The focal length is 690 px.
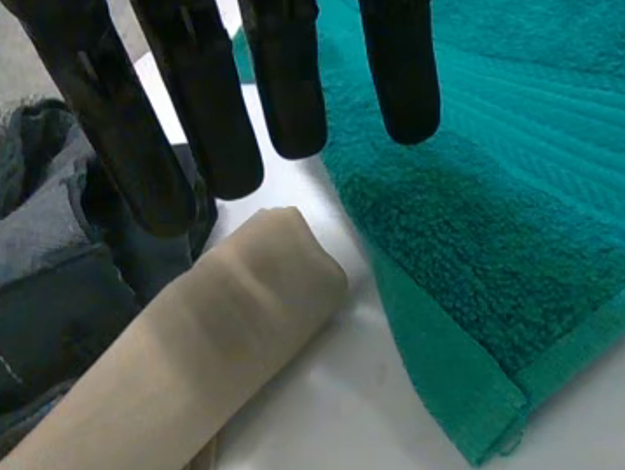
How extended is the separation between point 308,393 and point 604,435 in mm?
78

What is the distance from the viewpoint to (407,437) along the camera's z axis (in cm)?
14.9

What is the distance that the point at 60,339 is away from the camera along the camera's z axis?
18.4 cm

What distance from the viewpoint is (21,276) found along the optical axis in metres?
0.182

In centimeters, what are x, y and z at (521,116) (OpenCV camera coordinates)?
(6.3, -3.5, 20.4)

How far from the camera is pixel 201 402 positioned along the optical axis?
0.166 meters

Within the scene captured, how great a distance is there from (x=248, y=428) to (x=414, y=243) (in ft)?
0.213

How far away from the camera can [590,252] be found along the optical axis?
14.9 centimetres

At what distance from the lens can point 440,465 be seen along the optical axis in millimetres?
139

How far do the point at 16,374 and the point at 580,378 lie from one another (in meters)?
0.139

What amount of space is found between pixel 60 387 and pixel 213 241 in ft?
0.346

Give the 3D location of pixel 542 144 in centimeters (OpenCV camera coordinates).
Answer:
(6.4, -2.5, 18.8)

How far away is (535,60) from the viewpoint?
22.4cm

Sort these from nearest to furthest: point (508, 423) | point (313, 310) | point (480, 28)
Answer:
point (508, 423) < point (313, 310) < point (480, 28)

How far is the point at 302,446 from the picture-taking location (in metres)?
0.164

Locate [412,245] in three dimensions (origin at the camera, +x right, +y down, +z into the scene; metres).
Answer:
(0.026, 0.003, 0.178)

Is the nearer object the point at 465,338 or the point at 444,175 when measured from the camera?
the point at 465,338

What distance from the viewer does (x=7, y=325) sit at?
0.181 m

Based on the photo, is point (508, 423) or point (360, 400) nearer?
point (508, 423)

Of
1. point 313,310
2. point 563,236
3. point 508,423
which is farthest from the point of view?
point 313,310

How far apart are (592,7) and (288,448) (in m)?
0.173

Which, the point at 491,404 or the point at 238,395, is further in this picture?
the point at 238,395
